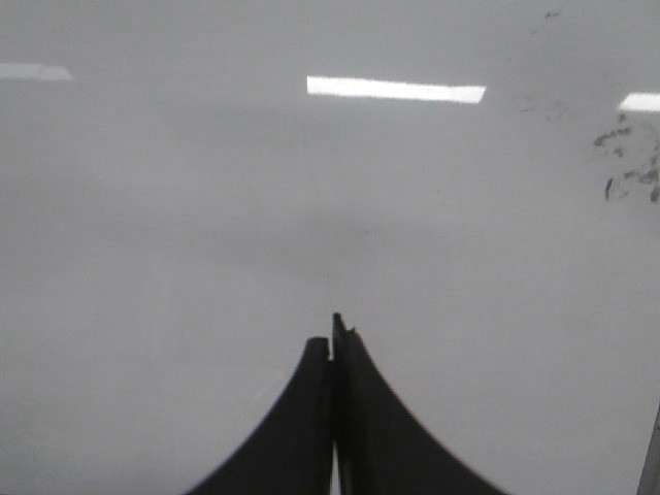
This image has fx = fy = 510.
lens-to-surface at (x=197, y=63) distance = 328 mm
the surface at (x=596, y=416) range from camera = 380 mm
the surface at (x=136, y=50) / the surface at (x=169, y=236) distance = 124 mm
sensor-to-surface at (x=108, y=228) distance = 359 mm
